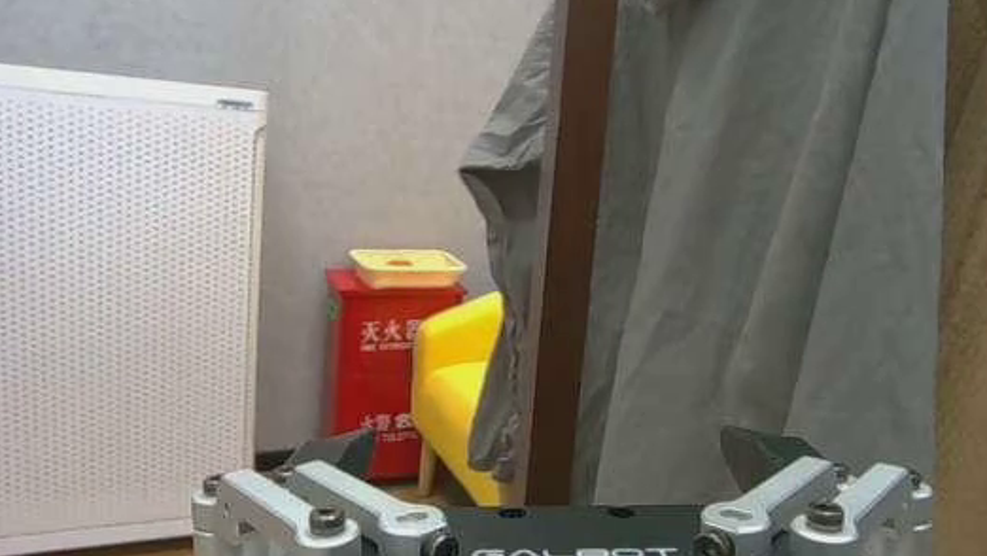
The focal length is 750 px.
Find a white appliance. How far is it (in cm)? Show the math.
Position in the image: (112, 190)
Edge pixels: (108, 76), (108, 541)
Span in pixels = 541 - 76 = 465 px
Physical span ≈ 92.6 cm
Depth = focal length · physical span / span in pixels = 750 · 92.6 / 465 = 149.4 cm
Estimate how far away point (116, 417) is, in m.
1.47
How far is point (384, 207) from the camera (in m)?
2.02
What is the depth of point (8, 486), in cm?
141.4
